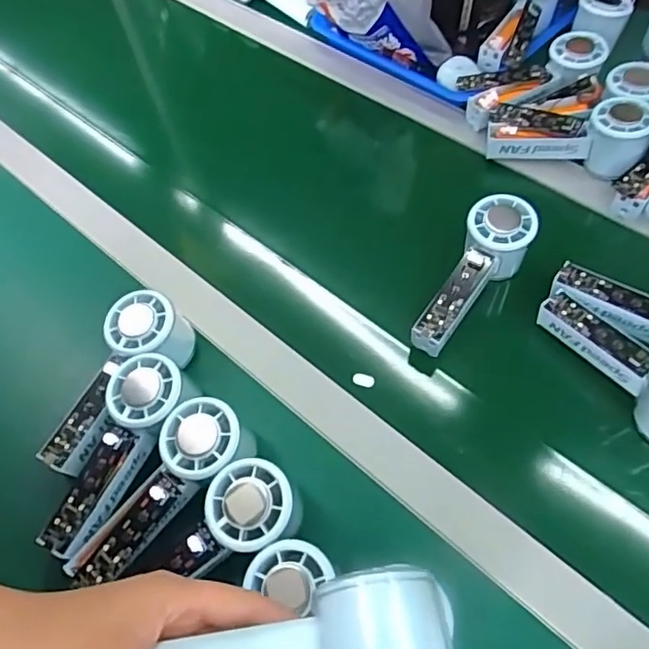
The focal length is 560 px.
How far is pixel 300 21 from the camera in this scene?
0.73 meters

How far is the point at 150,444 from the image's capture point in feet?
1.40

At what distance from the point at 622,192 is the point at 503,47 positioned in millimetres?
234

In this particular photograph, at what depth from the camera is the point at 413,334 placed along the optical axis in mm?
468

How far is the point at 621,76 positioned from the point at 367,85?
27.5 cm

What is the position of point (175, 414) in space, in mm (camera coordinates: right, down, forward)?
(-107, 65, 403)

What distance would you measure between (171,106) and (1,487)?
3.078ft

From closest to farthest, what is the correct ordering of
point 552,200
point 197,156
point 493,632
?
point 493,632 < point 552,200 < point 197,156

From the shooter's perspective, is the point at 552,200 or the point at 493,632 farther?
the point at 552,200

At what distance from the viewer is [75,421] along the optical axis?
1.421 ft

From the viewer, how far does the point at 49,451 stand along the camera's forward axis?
42.8 cm

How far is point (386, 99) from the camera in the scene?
2.136 ft

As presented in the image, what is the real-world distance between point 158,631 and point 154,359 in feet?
0.72

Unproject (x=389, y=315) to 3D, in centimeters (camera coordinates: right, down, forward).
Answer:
(15.5, -2.1, 132.1)

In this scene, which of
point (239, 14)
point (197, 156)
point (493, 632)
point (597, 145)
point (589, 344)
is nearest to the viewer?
point (493, 632)

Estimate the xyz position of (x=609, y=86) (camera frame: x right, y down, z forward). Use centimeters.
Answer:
(28.8, -24.0, 55.7)

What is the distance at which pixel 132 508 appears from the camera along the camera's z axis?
1.273 feet

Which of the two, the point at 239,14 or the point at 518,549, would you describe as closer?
the point at 518,549

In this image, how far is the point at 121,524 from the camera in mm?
384

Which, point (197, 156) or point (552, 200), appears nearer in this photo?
point (552, 200)

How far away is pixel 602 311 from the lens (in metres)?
0.46

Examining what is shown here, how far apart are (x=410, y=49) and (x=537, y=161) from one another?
19.2 cm

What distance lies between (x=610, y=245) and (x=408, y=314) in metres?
0.69
